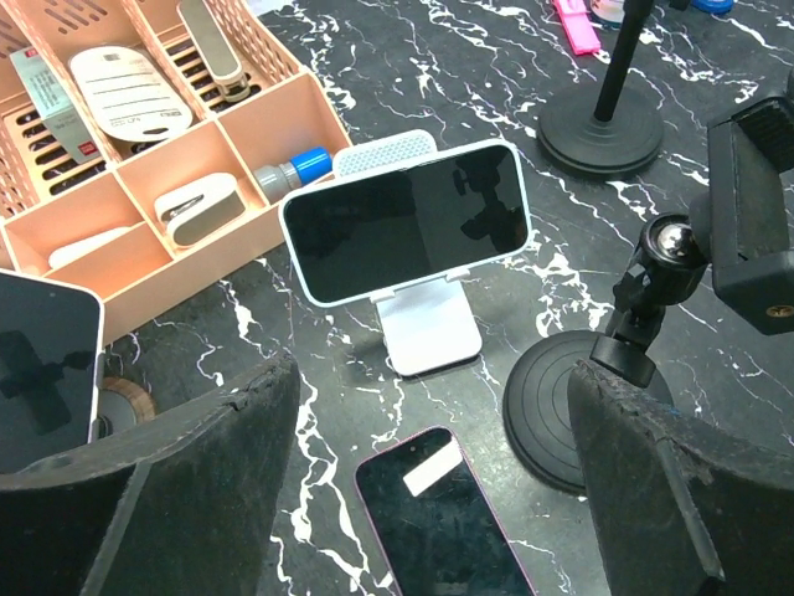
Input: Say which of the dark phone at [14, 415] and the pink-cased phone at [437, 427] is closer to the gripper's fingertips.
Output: pink-cased phone
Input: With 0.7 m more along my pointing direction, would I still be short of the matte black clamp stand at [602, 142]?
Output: No
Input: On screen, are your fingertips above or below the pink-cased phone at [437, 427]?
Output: Above
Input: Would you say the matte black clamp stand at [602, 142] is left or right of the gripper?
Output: right
